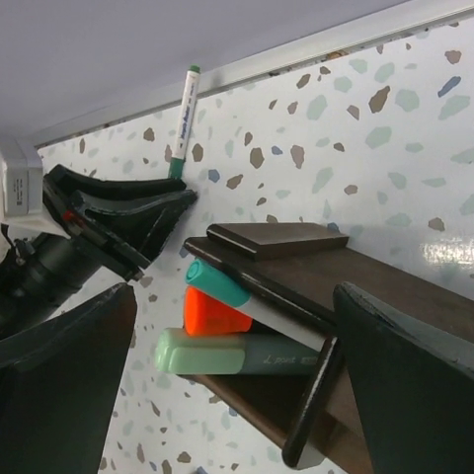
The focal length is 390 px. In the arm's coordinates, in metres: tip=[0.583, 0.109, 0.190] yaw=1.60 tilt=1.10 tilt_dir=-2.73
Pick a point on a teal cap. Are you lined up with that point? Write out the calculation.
Teal cap: at (203, 276)
Spot straight below the gripper: (268, 288)
Error right in the image ≈ -0.025 m
Error up in the image ≈ 0.005 m
Image right, in the arm's axes = (cos(yaw), sin(yaw)) = (cos(1.60), sin(1.60)) = (-0.029, 1.000)
Image up, in the arm's axes = (-sin(yaw), cos(yaw)) = (-1.000, -0.029)
Move = error right × image right + error up × image up = -0.025 × (-0.029, 1.000) + 0.005 × (-1.000, -0.029) = (-0.004, -0.025) m
Goal = tip + move = (0.583, 0.109) + (-0.004, -0.025) = (0.579, 0.084) m
Distance to move = √((-0.004)² + (-0.025)²) = 0.025 m
Lined up (within 0.02 m)? 0.025 ≥ 0.02, so no
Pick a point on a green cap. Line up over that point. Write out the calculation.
Green cap: at (182, 355)
Spot straight below the gripper: (268, 288)
Error right in the image ≈ -0.046 m
Error up in the image ≈ -0.033 m
Image right, in the arm's axes = (cos(yaw), sin(yaw)) = (cos(1.60), sin(1.60)) = (-0.029, 1.000)
Image up, in the arm's axes = (-sin(yaw), cos(yaw)) = (-1.000, -0.029)
Move = error right × image right + error up × image up = -0.046 × (-0.029, 1.000) + (-0.033) × (-1.000, -0.029) = (0.034, -0.045) m
Goal = tip + move = (0.583, 0.109) + (0.034, -0.045) = (0.617, 0.064) m
Distance to move = √(0.034² + (-0.045)²) = 0.056 m
Lined up already (within 0.02 m)? 0.056 ≥ 0.02, so no
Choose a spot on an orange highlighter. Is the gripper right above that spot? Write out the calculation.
Orange highlighter: at (207, 316)
Spot straight below the gripper: (268, 288)
Error right in the image ≈ -0.036 m
Error up in the image ≈ -0.014 m
Image right, in the arm's axes = (cos(yaw), sin(yaw)) = (cos(1.60), sin(1.60)) = (-0.029, 1.000)
Image up, in the arm's axes = (-sin(yaw), cos(yaw)) = (-1.000, -0.029)
Move = error right × image right + error up × image up = -0.036 × (-0.029, 1.000) + (-0.014) × (-1.000, -0.029) = (0.015, -0.036) m
Goal = tip + move = (0.583, 0.109) + (0.015, -0.036) = (0.598, 0.073) m
Distance to move = √(0.015² + (-0.036)²) = 0.039 m
Lined up (within 0.02 m)? 0.039 ≥ 0.02, so no
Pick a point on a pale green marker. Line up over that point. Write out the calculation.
Pale green marker: at (188, 103)
Spot straight below the gripper: (268, 288)
Error right in the image ≈ -0.178 m
Error up in the image ≈ 0.184 m
Image right, in the arm's axes = (cos(yaw), sin(yaw)) = (cos(1.60), sin(1.60)) = (-0.029, 1.000)
Image up, in the arm's axes = (-sin(yaw), cos(yaw)) = (-1.000, -0.029)
Move = error right × image right + error up × image up = -0.178 × (-0.029, 1.000) + 0.184 × (-1.000, -0.029) = (-0.179, -0.183) m
Goal = tip + move = (0.583, 0.109) + (-0.179, -0.183) = (0.404, -0.074) m
Distance to move = √((-0.179)² + (-0.183)²) = 0.256 m
Lined up already (within 0.02 m)? 0.256 ≥ 0.02, so no
